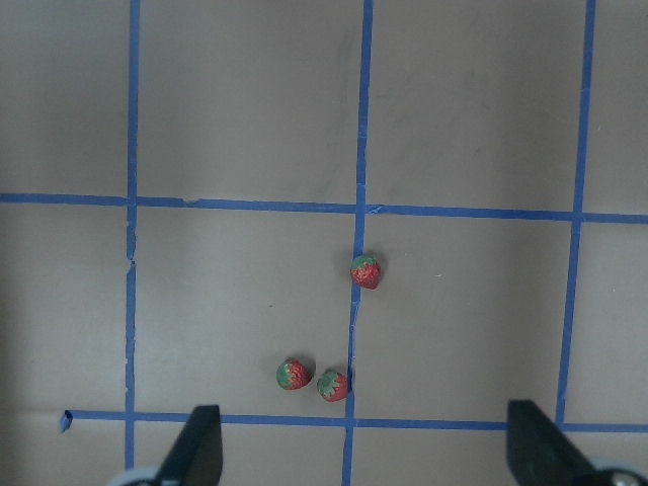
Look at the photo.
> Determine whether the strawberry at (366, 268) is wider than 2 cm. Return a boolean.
true
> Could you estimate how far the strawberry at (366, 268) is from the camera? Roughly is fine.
48 cm
